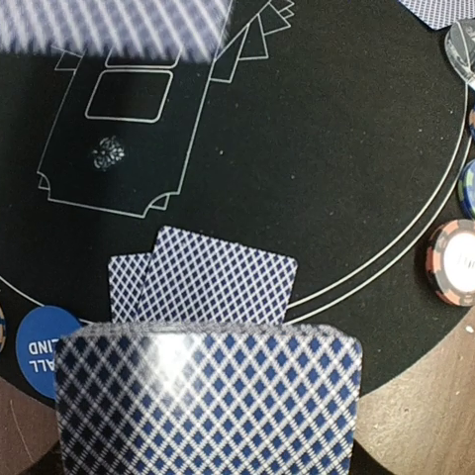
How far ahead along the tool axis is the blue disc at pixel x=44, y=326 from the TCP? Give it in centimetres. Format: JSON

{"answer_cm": 5.9}

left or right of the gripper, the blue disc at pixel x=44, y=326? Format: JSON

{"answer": "left"}

